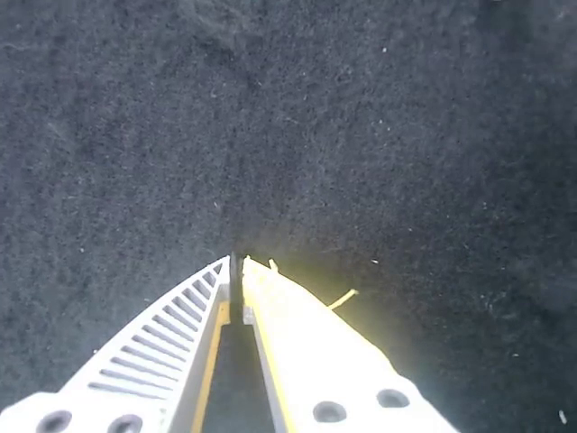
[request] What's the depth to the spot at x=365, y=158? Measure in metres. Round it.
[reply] about 0.12 metres
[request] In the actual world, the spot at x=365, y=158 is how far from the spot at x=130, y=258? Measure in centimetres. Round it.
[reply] about 8 centimetres
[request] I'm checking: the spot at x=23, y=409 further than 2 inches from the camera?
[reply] yes
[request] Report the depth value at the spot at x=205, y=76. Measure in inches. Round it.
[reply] about 5 inches
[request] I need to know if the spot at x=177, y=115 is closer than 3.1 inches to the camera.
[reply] no
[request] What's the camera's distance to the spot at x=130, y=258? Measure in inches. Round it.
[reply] about 5 inches
